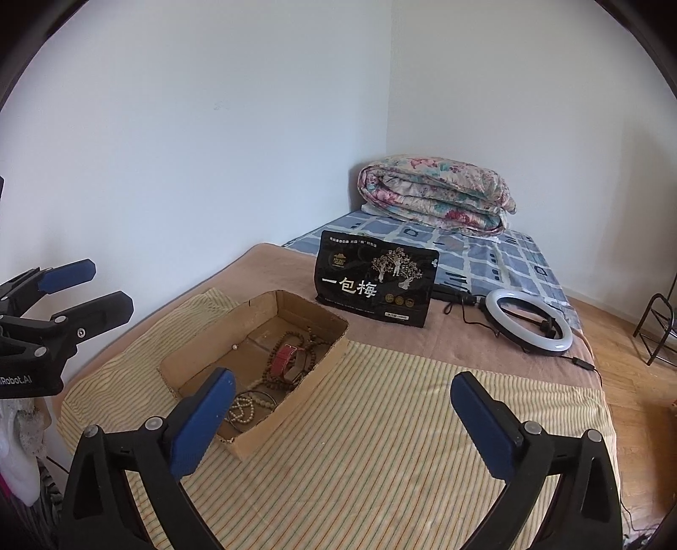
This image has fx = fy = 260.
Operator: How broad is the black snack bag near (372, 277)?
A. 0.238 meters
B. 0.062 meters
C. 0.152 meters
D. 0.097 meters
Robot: C
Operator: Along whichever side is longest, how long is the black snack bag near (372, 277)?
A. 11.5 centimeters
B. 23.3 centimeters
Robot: B
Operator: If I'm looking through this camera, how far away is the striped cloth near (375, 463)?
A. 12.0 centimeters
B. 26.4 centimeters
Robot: B
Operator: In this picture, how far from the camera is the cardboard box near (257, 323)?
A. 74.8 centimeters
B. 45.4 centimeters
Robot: B
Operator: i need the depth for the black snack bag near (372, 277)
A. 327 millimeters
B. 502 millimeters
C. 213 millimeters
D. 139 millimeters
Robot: B
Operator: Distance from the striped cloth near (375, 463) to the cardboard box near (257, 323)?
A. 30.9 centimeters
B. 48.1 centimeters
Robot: A
